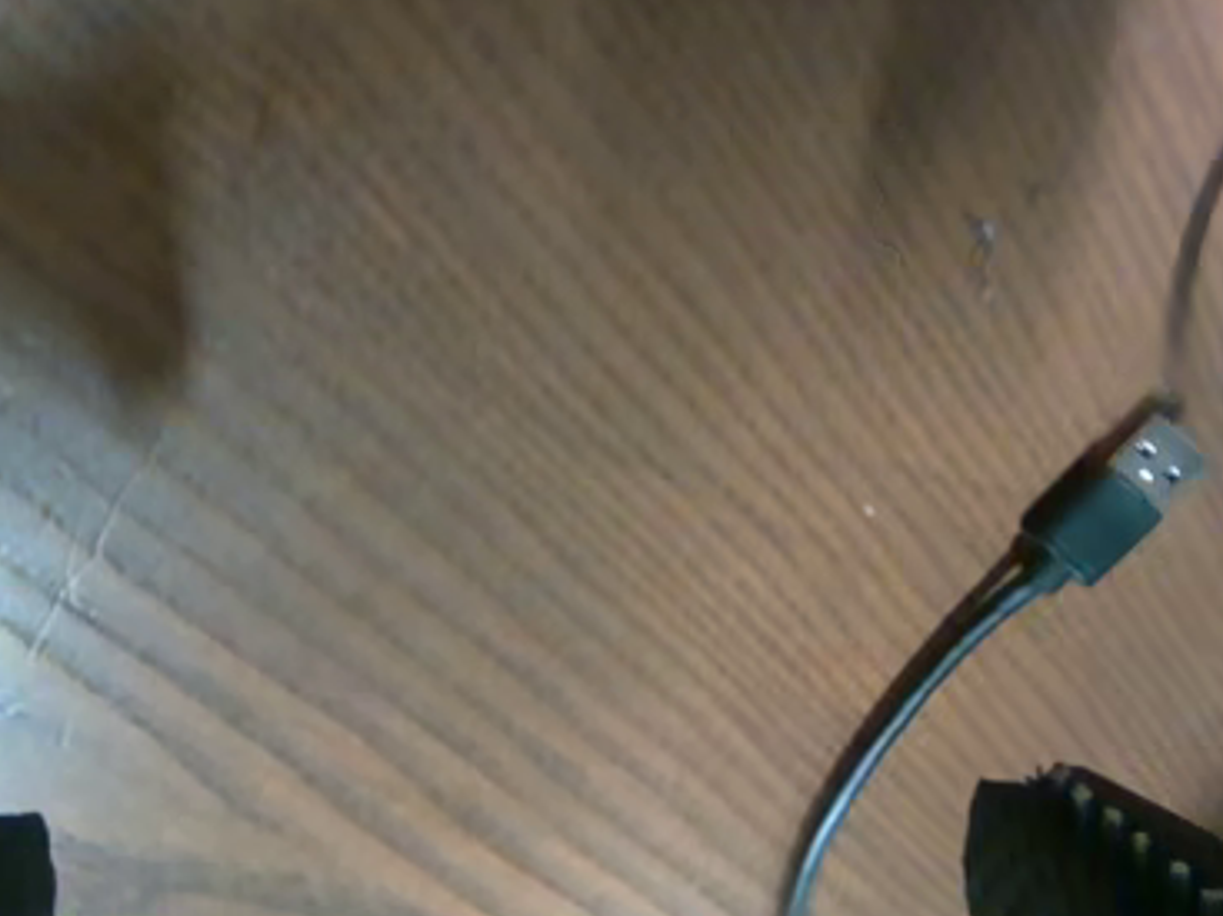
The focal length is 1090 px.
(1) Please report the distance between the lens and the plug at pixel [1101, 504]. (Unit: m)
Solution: 0.189 m
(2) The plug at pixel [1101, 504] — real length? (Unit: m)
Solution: 0.033 m
